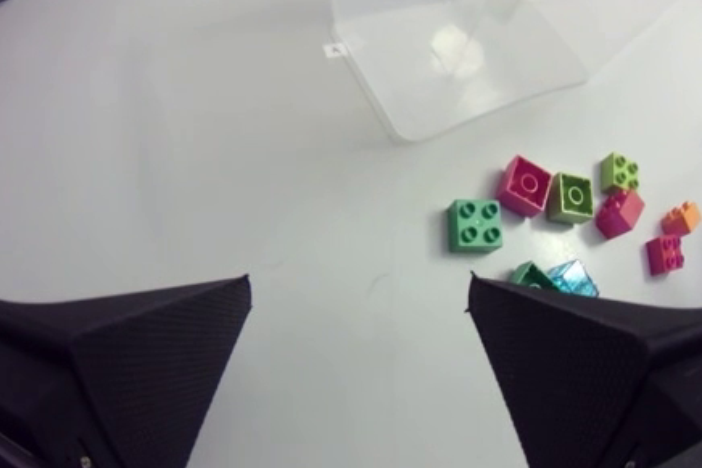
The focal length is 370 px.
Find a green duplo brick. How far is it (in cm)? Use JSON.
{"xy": [475, 225], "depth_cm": 22.6}
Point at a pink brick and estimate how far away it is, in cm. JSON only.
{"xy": [619, 216], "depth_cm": 22.5}
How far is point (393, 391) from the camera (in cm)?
20.3
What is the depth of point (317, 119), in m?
0.266
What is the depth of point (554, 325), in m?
0.062
